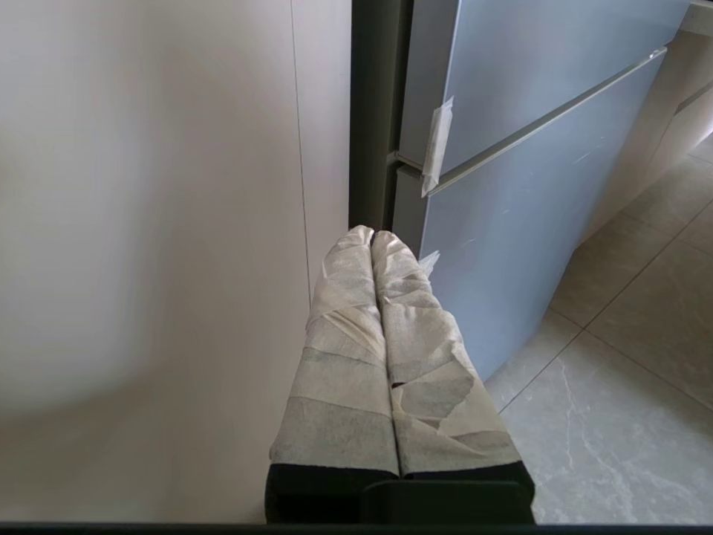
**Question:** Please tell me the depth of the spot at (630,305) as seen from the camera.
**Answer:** 144.5 cm

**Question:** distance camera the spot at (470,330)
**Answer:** 89.5 cm

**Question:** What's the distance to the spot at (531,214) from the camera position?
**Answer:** 78.0 cm

